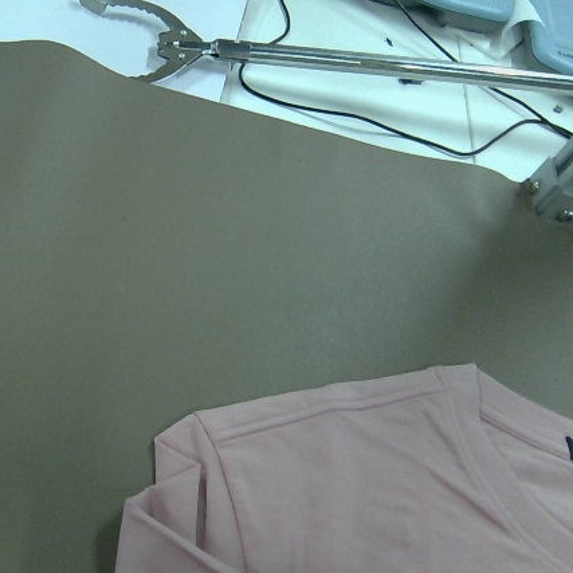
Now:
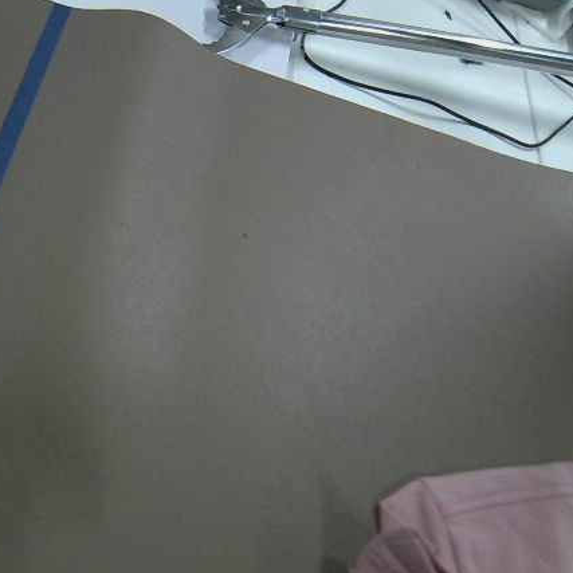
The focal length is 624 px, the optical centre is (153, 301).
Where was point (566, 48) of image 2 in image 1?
[510, 65]
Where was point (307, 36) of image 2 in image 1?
[245, 66]
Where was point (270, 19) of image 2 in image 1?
[205, 52]
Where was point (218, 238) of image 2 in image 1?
[100, 220]
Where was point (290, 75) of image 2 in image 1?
[224, 99]
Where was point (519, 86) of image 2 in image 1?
[459, 102]
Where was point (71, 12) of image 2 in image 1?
out of view
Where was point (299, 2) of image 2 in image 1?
[239, 36]
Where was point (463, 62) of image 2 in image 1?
[401, 82]
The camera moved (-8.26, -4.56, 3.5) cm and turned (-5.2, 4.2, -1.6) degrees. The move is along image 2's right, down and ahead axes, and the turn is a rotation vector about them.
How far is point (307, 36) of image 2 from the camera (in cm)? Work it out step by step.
Same point in image 1: (245, 66)
Lens distortion: small
Without the rotation = (245, 66) rotated by (5.2, -4.2, 1.6) degrees = (209, 3)
Disparity in x = 209 - 307 = -98 px
Pixels from centre = 209 - 153 = 56 px
Depth = (focal length * move right - pixels from centre * move ahead) / disparity = (624 * (-8.26) - 56 * 3.5) / (-98) = (-5154.24 - 196) / (-98) = -5350.24 / (-98) = 54.6 cm
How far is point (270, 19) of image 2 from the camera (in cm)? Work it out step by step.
Same point in image 1: (205, 52)
Lens distortion: small
Without the rotation = (205, 52) rotated by (5.2, -4.2, 1.6) degrees = (168, -14)
Disparity in x = 168 - 270 = -102 px
Pixels from centre = 168 - 153 = 15 px
Depth = (focal length * move right - pixels from centre * move ahead) / disparity = (624 * (-8.26) - 15 * 3.5) / (-102) = (-5154.24 - 52.5) / (-102) = -5206.74 / (-102) = 51.0 cm
